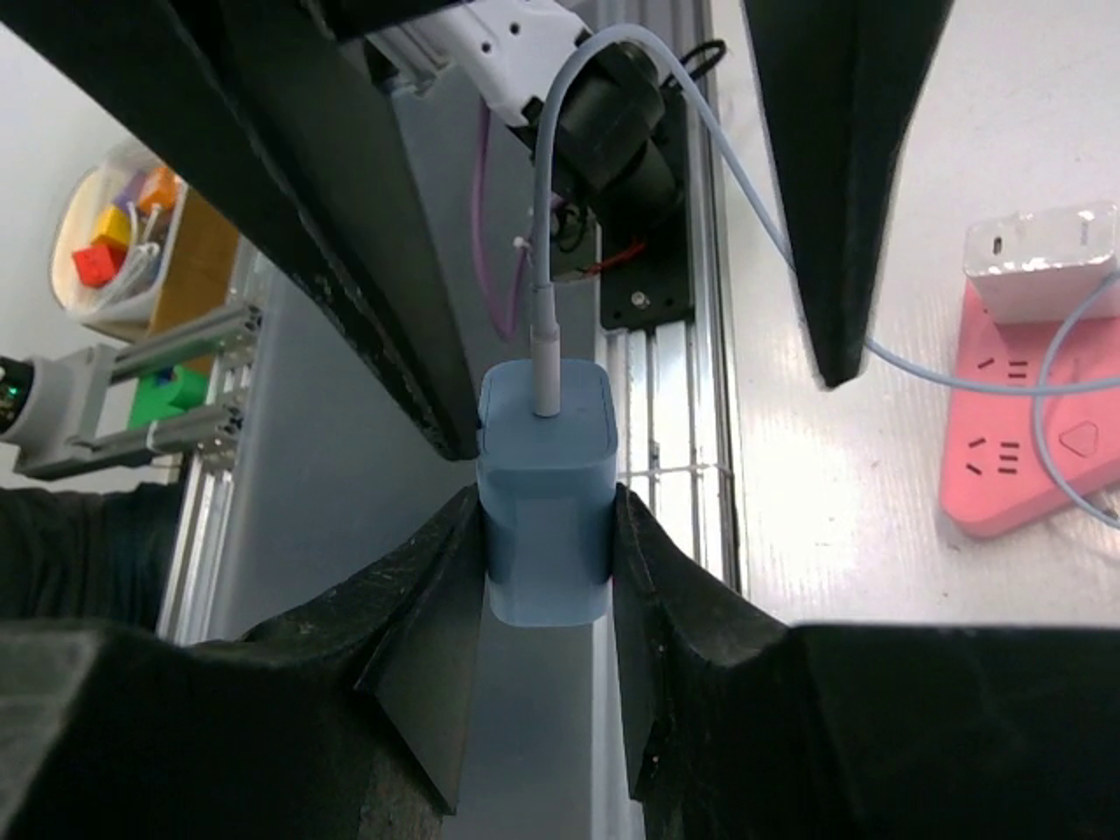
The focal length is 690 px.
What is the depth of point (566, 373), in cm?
14.5
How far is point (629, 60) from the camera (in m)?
0.400
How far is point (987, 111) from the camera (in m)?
0.417
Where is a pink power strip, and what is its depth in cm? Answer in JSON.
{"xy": [998, 489], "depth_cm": 32.4}
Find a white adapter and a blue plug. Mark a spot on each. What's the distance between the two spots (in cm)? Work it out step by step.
White adapter: pixel (1033, 263), depth ≈ 29.2 cm
Blue plug: pixel (546, 468), depth ≈ 12.3 cm
Gap across the image ≈ 21.6 cm
Depth gap = 29.2 − 12.3 = 16.9 cm
Total distance = √(gap across the image² + depth gap²) = √(21.6² + 16.9²) = 27.4 cm
